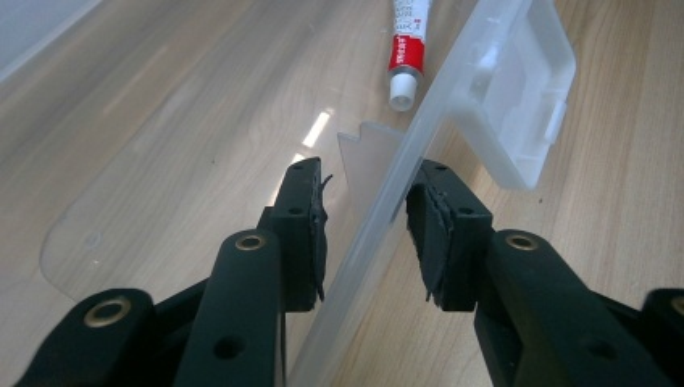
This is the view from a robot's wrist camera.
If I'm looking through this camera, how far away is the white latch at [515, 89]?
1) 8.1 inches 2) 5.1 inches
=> 2
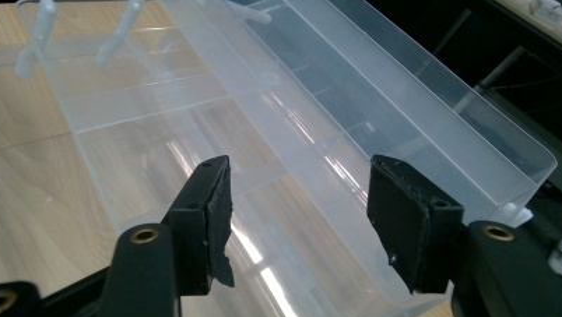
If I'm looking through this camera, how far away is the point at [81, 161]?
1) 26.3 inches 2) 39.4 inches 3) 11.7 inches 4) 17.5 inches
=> 3
